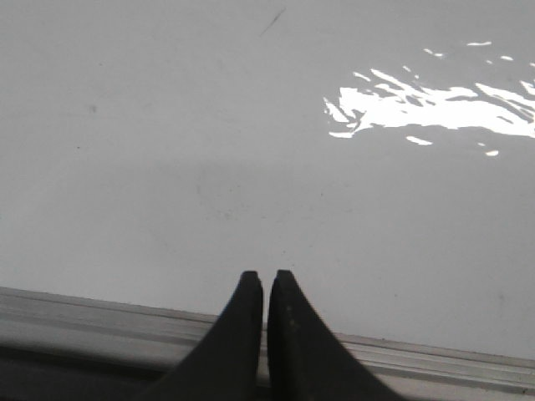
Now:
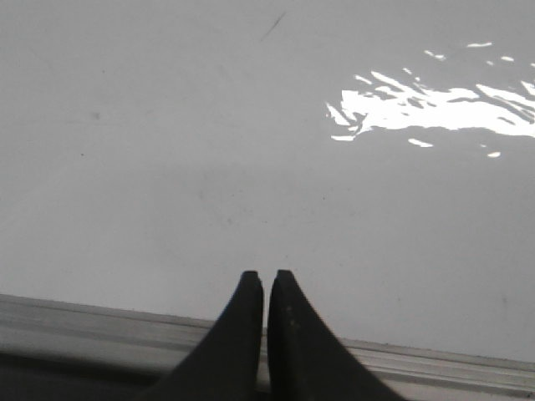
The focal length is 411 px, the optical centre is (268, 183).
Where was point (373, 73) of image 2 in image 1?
[372, 70]
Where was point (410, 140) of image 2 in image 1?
[408, 138]
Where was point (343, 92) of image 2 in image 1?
[342, 89]
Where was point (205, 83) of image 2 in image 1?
[204, 78]
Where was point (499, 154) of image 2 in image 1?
[497, 152]
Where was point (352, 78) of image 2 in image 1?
[351, 75]
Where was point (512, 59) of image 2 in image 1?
[512, 59]
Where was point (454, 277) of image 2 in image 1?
[450, 274]
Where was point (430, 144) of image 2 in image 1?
[429, 142]
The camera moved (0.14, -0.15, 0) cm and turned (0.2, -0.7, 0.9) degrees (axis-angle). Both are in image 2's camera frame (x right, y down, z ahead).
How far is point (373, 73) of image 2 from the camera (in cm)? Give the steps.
Match in image 1: (372, 70)
Lens distortion: small
Without the rotation = (372, 70) rotated by (-0.2, 0.7, -0.9) degrees = (375, 70)
Parallax in y = 70 - 73 = -3 px, too small to triangulate
Depth by eye ≈ 18.8 cm
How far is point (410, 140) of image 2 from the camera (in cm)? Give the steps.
Match in image 1: (408, 138)
Lens distortion: small
Without the rotation = (408, 138) rotated by (-0.2, 0.7, -0.9) degrees = (413, 137)
Parallax in x = 413 - 410 = 3 px, too small to triangulate
Depth by eye ≈ 18.0 cm
